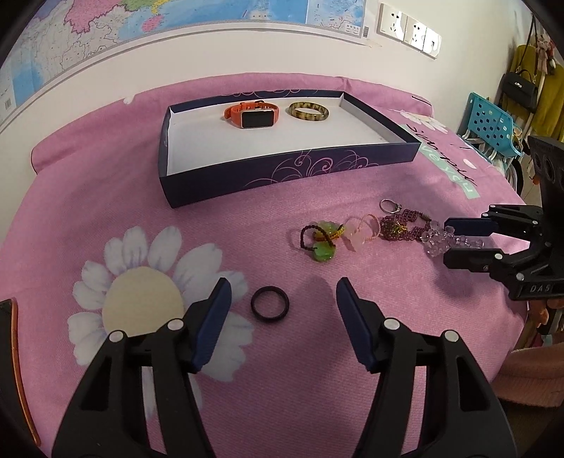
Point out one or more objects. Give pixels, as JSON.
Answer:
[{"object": "black ring", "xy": [269, 304]}]

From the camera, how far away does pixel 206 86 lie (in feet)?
0.996

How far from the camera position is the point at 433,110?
1.606ft

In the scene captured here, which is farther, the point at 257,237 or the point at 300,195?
the point at 300,195

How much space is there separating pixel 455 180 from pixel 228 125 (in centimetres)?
33.1

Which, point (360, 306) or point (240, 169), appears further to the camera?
point (240, 169)

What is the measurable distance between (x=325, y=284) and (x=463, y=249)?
116mm

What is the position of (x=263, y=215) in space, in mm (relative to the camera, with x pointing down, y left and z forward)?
(-10, 16, 165)

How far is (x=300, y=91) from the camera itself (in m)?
0.304

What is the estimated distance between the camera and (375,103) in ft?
1.416

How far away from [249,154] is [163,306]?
6.56 inches

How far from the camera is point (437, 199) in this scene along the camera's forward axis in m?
0.203

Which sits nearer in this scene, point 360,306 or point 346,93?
point 360,306

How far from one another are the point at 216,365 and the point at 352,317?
0.246 ft

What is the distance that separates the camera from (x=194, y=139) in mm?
229

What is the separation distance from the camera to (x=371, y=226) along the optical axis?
16.8 cm

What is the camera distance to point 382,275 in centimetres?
14.0

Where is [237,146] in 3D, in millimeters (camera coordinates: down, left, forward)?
(-89, 51, 223)
